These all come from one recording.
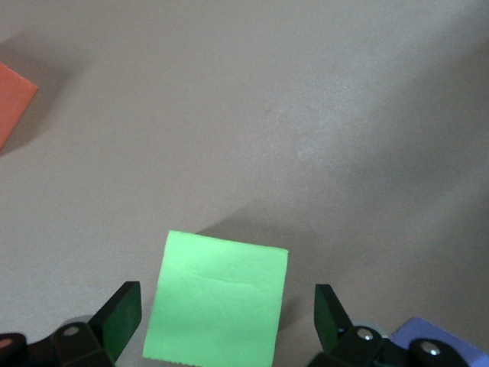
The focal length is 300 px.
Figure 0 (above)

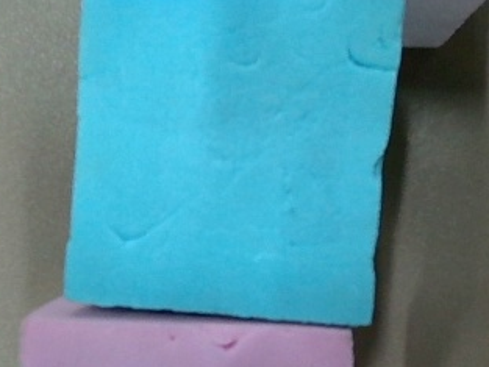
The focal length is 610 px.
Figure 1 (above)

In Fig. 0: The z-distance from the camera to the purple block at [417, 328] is 0.182 m.
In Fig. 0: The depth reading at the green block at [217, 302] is 0.139 m.
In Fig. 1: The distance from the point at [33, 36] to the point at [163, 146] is 0.079 m.
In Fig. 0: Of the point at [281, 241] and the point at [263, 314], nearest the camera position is the point at [263, 314].
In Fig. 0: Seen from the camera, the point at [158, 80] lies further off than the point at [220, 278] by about 0.080 m.
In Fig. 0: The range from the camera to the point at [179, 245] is 0.144 m.
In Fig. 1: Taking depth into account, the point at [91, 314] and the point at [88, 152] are 0.031 m apart.
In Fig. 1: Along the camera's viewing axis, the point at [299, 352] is 0.111 m out.
